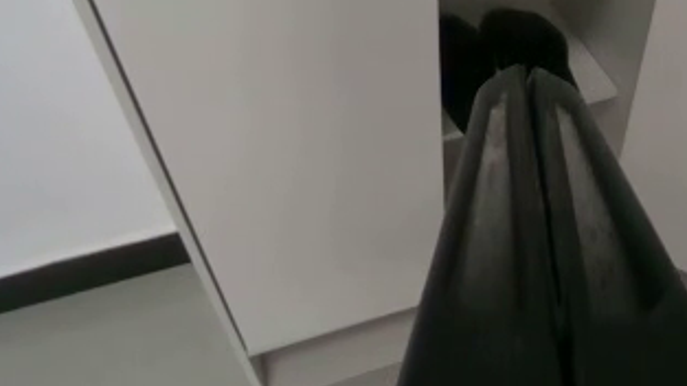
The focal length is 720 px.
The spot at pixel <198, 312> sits 105 centimeters from the camera.
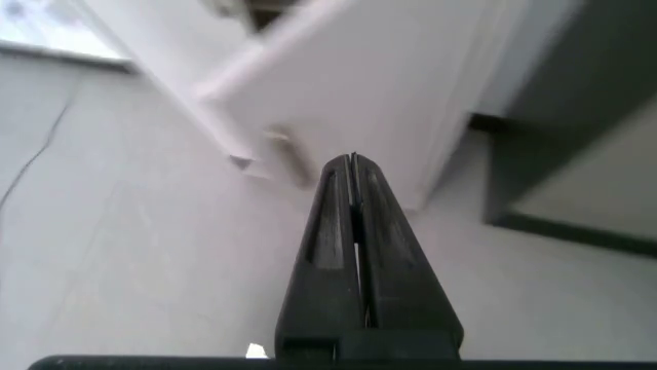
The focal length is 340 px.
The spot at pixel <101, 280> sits 105 centimeters from the camera.
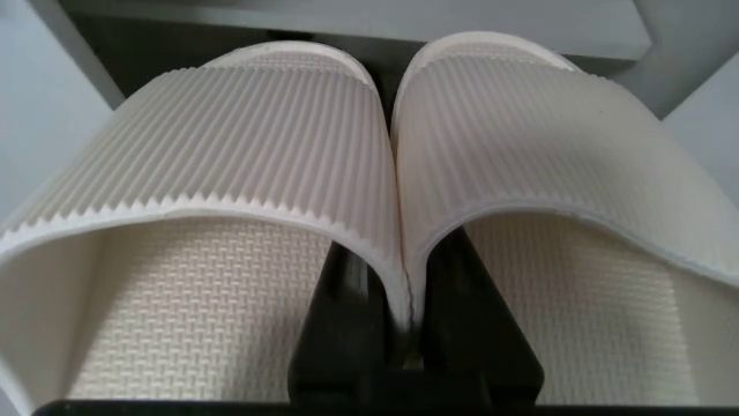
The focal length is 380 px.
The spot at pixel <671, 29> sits 27 centimeters from the camera.
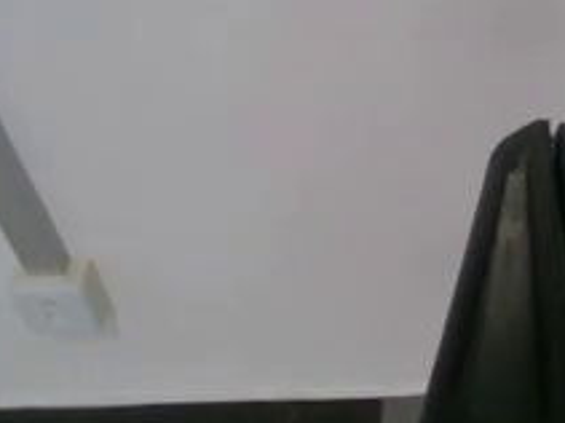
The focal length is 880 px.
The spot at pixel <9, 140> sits 75 centimeters from the camera.
